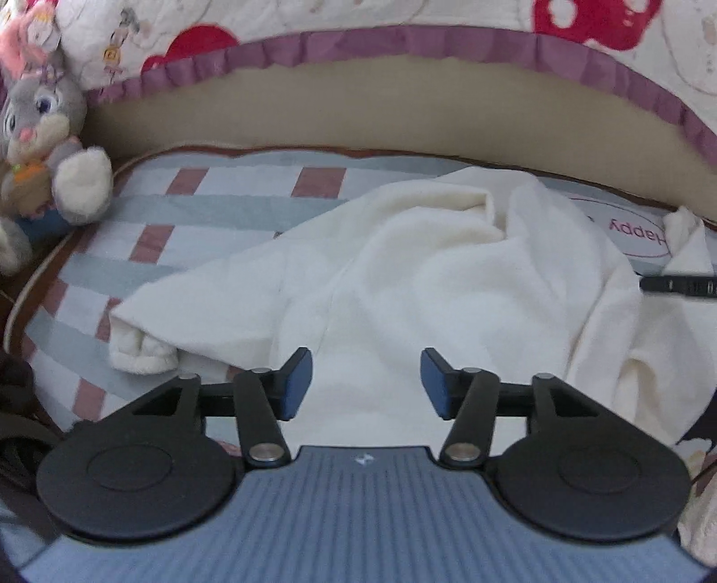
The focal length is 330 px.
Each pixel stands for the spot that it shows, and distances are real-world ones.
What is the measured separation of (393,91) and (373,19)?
0.337ft

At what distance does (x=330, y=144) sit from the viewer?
468 mm

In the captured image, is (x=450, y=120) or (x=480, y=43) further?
(x=450, y=120)

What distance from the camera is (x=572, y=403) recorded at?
0.259ft

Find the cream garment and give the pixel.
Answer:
[426, 269]

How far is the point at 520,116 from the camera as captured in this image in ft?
1.14

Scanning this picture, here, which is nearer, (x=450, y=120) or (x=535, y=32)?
(x=535, y=32)

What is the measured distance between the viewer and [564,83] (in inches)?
11.28

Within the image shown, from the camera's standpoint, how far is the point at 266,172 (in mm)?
492

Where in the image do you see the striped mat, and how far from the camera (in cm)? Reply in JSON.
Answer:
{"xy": [188, 211], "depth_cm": 47.0}

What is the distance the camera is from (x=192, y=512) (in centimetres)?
4.5

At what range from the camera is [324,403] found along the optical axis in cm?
30.2

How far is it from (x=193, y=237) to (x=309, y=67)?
289 millimetres

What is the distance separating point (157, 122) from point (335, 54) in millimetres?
365

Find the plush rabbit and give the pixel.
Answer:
[41, 130]

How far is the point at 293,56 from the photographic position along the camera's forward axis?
0.35 metres

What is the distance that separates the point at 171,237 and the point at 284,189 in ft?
0.62

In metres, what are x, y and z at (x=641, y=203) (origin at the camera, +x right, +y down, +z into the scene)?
(0.451, -0.150, 0.386)

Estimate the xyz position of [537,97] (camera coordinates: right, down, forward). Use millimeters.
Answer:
(214, -244, 317)

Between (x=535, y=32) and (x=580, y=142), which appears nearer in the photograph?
(x=535, y=32)
